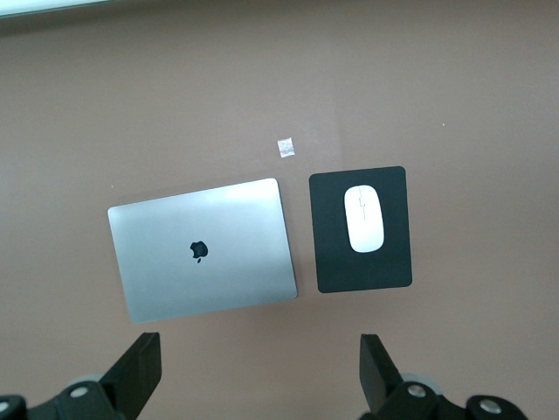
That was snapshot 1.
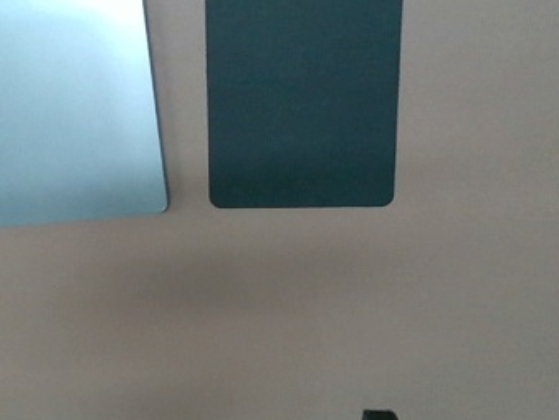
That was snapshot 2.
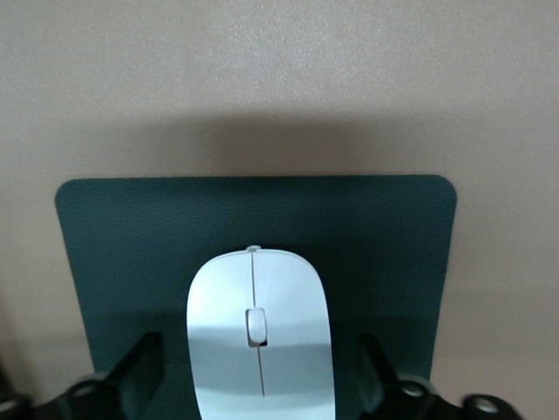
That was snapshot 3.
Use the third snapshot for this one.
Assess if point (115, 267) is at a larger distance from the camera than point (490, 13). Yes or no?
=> Yes
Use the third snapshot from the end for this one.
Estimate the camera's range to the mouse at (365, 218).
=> 0.577 meters
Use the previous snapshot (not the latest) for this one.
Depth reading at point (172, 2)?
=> 0.521 meters
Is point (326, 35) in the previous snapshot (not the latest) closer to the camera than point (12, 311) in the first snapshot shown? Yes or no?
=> Yes
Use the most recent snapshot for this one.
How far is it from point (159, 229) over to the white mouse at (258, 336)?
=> 0.060 meters
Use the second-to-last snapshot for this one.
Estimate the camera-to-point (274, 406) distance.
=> 0.633 meters
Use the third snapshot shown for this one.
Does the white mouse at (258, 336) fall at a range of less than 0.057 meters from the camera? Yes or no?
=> No
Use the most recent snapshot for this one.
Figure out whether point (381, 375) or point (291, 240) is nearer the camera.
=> Point (381, 375)
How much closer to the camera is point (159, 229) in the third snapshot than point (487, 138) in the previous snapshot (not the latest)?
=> 0.430 meters
